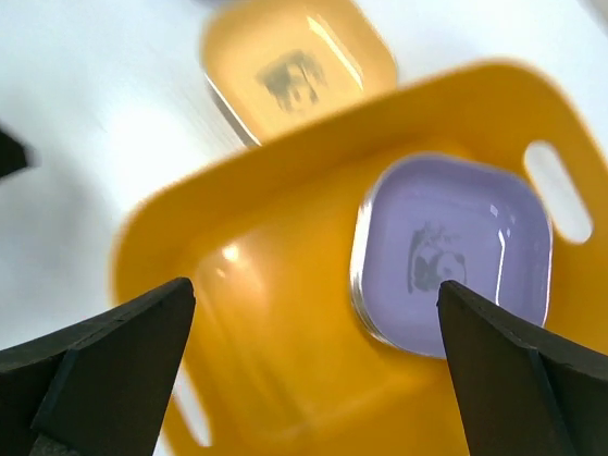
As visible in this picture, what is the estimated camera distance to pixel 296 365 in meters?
0.34

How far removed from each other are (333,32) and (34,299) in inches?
12.79

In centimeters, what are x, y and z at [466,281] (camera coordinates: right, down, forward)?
(12.6, 4.1, 32.4)

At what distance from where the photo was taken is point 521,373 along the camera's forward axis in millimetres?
81

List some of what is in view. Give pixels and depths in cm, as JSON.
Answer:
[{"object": "plastic bin", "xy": [288, 411], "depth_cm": 33.1}]

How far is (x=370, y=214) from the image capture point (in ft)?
0.97

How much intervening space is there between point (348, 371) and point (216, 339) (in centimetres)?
10.8

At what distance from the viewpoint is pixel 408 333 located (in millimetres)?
293

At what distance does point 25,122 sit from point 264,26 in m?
0.21

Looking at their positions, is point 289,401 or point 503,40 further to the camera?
point 503,40

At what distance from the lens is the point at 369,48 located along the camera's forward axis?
1.213 ft

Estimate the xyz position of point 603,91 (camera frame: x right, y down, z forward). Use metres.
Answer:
(0.308, -0.140, 0.418)

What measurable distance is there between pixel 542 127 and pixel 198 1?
0.31 metres

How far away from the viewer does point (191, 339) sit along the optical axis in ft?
1.06

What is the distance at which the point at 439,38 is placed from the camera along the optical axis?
40.6 centimetres

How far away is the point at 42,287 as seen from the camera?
32.8 centimetres

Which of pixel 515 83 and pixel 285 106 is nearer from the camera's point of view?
pixel 515 83
